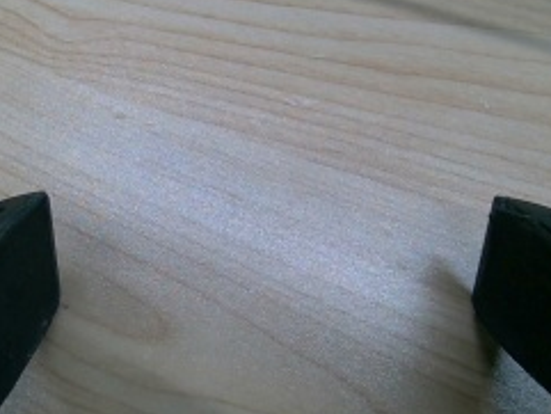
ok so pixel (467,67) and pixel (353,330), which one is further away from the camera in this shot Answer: Pixel (467,67).
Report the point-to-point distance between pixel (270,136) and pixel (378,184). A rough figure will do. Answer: 1 inch.
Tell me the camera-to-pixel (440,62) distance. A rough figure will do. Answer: 5 inches.
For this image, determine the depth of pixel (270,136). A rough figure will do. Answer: 5 inches.
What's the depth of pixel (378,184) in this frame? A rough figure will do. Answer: 5 inches.
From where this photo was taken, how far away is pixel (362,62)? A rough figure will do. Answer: 5 inches.
